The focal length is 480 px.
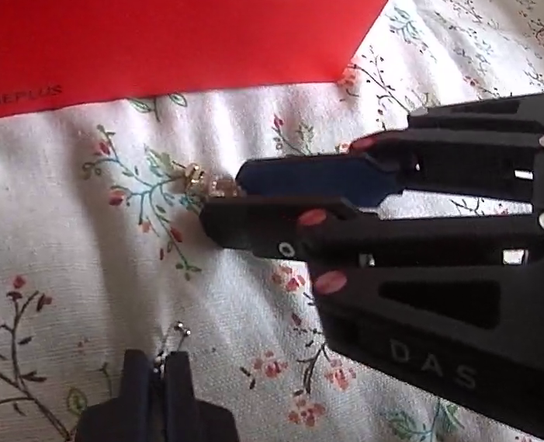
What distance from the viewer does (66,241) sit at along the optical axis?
5.02 inches

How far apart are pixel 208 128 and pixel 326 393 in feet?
0.337

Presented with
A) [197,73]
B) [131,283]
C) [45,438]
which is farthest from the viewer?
[197,73]

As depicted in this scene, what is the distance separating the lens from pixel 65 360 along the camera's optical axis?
111mm

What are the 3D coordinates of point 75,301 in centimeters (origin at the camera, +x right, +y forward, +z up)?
(-5.3, 12.0, -2.2)

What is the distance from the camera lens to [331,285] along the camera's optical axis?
102 millimetres

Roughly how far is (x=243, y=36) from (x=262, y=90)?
0.034 m

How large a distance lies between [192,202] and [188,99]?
4.8cm

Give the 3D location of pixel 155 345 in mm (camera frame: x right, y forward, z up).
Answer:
(-31, 122, -33)

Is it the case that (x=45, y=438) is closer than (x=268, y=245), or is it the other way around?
(x=45, y=438)

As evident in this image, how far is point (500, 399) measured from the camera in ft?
0.248

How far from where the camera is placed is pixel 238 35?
0.166m

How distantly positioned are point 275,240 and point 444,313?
58mm

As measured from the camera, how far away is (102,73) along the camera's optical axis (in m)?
0.149

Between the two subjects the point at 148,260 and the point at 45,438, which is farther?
the point at 148,260

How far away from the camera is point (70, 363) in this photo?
11.1 cm

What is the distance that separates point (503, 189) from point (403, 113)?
10.4cm

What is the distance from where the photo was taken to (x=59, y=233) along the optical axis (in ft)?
0.420

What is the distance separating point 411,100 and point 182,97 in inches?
4.96

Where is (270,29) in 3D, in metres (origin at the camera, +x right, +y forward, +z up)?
(0.002, 0.171, 0.072)

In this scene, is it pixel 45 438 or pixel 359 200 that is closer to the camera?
pixel 45 438

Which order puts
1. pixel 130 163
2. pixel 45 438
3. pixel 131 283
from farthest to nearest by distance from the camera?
1. pixel 130 163
2. pixel 131 283
3. pixel 45 438

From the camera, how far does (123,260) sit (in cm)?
13.2
